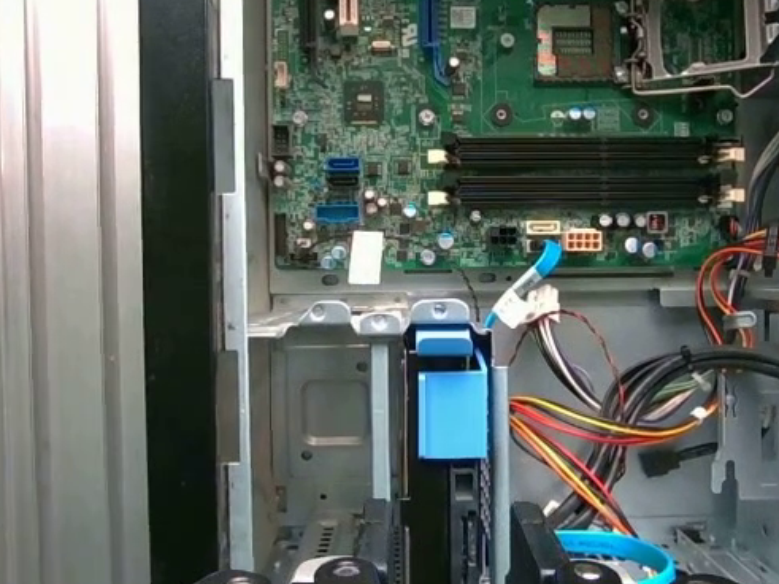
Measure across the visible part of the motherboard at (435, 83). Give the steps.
Physical size ~ 23.1 cm
Endpoints: (270, 83), (722, 83)
Size in the image = 722 - 270 = 452 px
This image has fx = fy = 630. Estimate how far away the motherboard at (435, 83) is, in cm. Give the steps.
Depth = focal length * physical size / size in the image = 630 * 23.1 / 452 = 32.2 cm
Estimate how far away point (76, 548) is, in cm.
34.5
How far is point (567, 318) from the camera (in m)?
0.342
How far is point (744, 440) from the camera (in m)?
0.291
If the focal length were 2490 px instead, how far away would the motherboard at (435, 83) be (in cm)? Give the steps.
Depth = focal length * physical size / size in the image = 2490 * 23.1 / 452 = 127.3 cm
